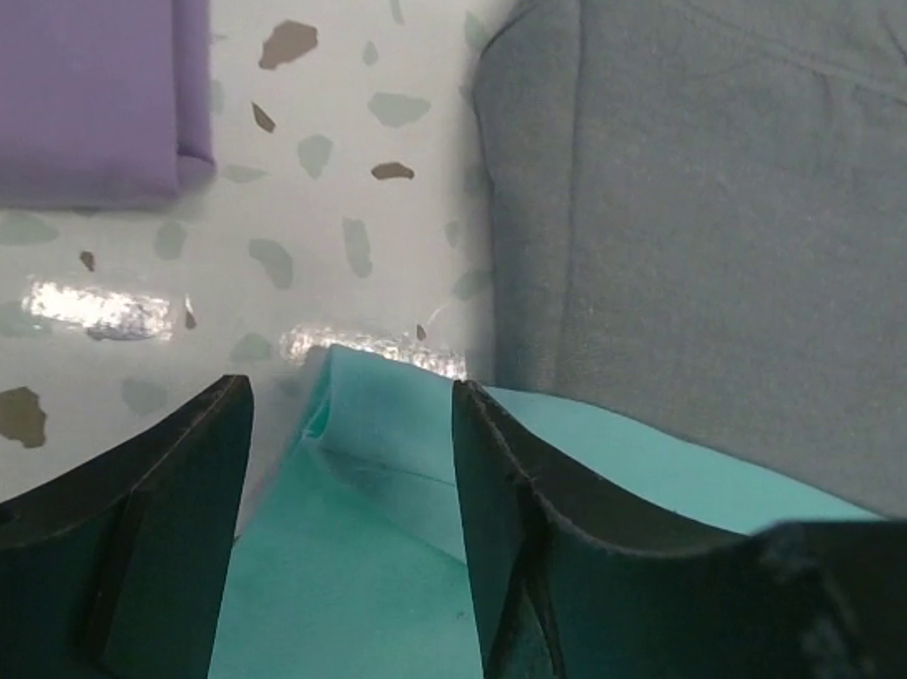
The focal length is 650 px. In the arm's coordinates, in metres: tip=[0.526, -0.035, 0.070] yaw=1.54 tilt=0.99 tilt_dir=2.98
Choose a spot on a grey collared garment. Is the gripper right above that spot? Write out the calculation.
Grey collared garment: at (691, 85)
Where the gripper would land: (322, 388)
Offset right in the picture ~ 0.116 m
Offset up in the picture ~ 0.099 m
Picture right, in the arm's axes = (cos(yaw), sin(yaw)) = (cos(1.54), sin(1.54)) = (0.031, 1.000)
Picture up, in the arm's axes = (-sin(yaw), cos(yaw)) = (-1.000, 0.031)
Move = offset right * picture right + offset up * picture up = 0.116 * (0.031, 1.000) + 0.099 * (-1.000, 0.031) = (-0.095, 0.119) m
Target = tip + move = (0.526, -0.035) + (-0.095, 0.119) = (0.431, 0.084) m
Distance to move = sqrt((-0.095)**2 + 0.119**2) = 0.152 m
Lined up (within 0.02 m)? 0.152 >= 0.02, so no
